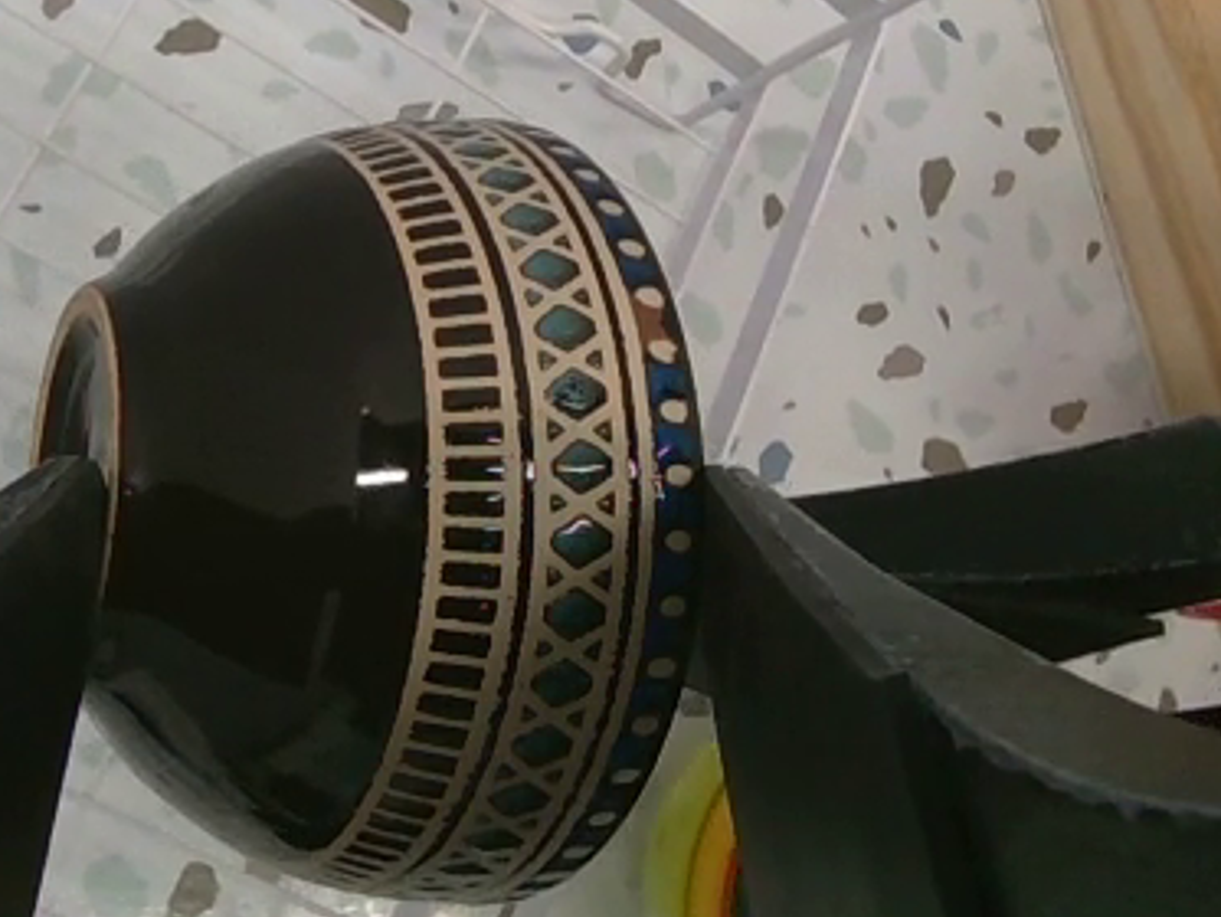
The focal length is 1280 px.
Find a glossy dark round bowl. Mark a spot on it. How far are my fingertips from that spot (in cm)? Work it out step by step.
Where the fingertips would meet: at (398, 493), depth ≈ 14.8 cm
Glossy dark round bowl: at (378, 394), depth ≈ 13.9 cm
Forward = object depth − fingertip depth = 13.9 − 14.8 = -0.9 cm
Right of the fingertips ≈ -0.2 cm
Down from the fingertips ≈ -1.2 cm
Distance = √(forward² + right² + down²) = √((-0.9)² + (-0.2)² + (-1.2)²) = 1.5 cm
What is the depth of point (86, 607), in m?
0.138
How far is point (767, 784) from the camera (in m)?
0.115
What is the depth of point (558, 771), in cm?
14.2
